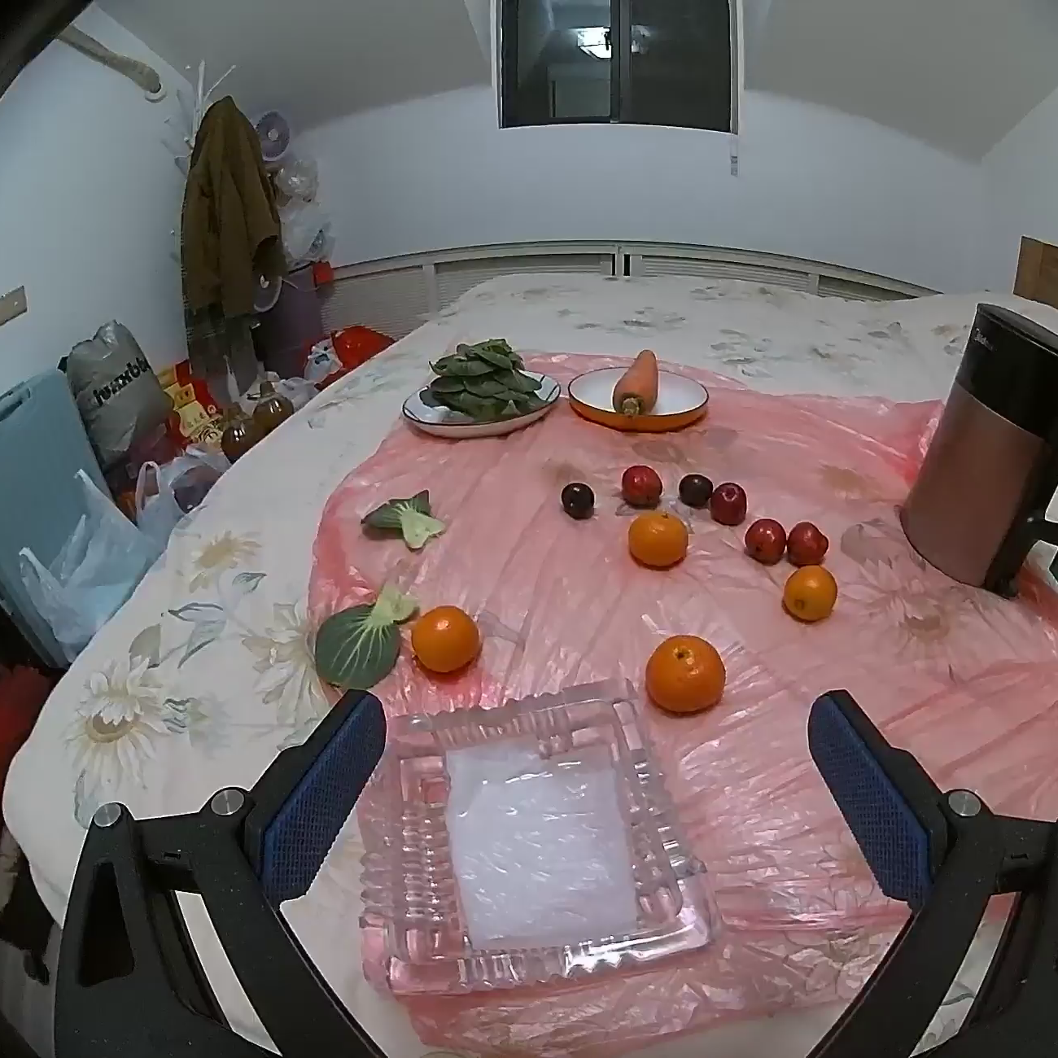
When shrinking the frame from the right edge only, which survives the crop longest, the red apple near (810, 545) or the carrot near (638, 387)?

The carrot.

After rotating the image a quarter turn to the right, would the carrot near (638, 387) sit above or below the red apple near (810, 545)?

Above.

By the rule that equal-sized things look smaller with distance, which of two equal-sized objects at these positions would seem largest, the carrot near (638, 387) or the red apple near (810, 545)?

The red apple.

